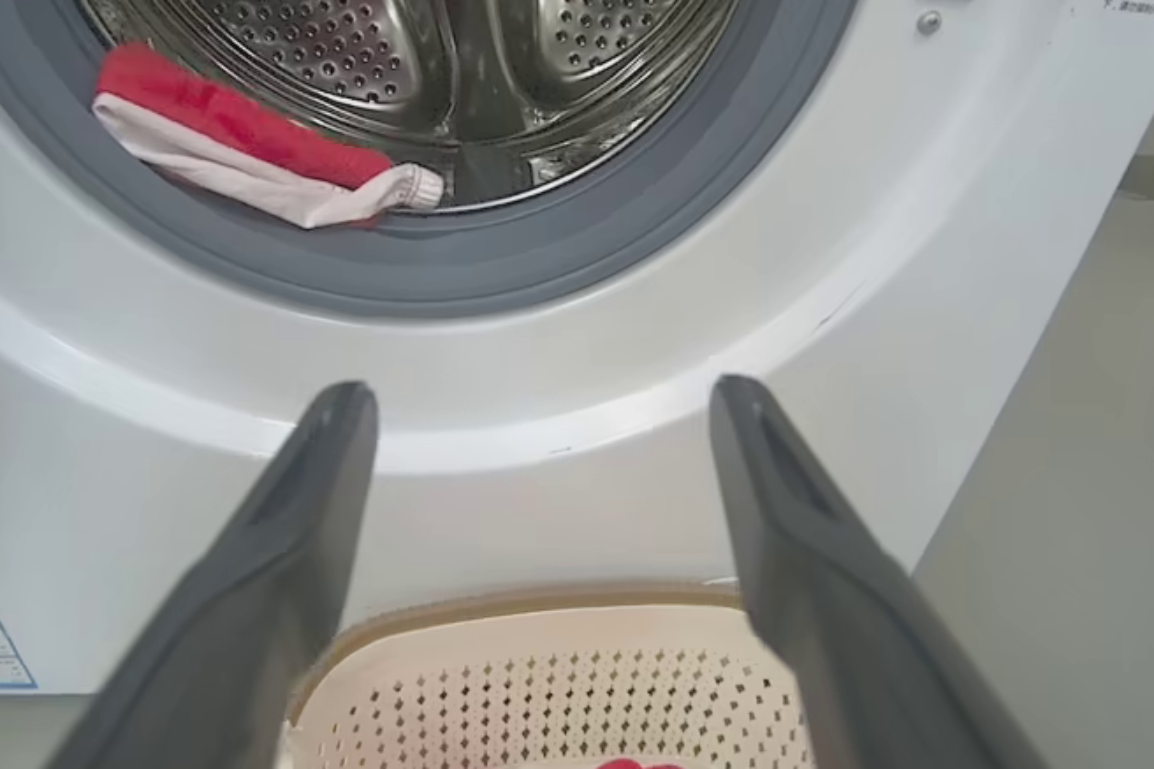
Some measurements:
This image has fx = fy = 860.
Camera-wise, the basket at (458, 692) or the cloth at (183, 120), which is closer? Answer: the cloth
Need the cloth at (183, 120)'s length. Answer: 13.6 centimetres
